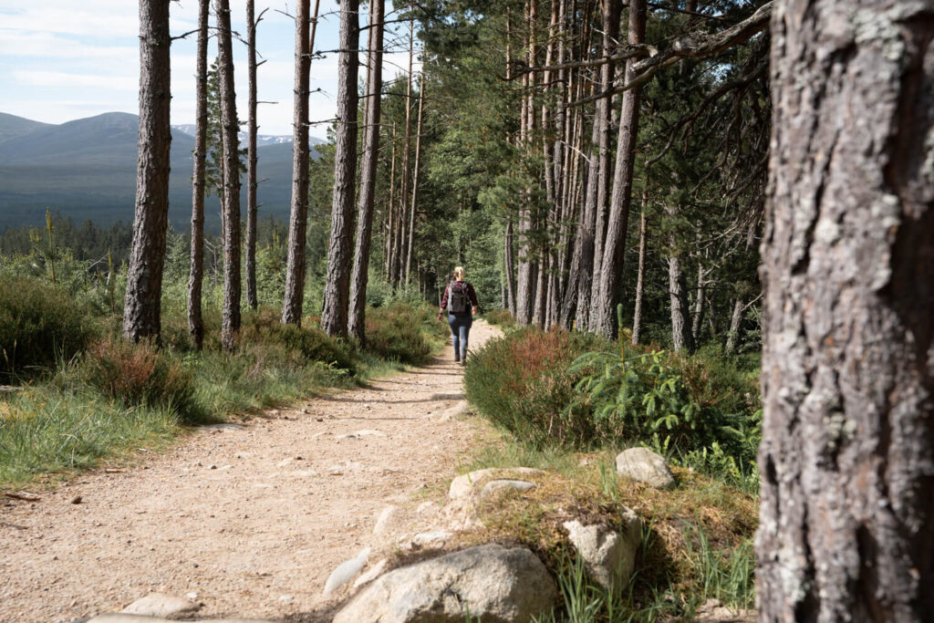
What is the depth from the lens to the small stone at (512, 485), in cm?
394.9
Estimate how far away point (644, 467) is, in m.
4.281
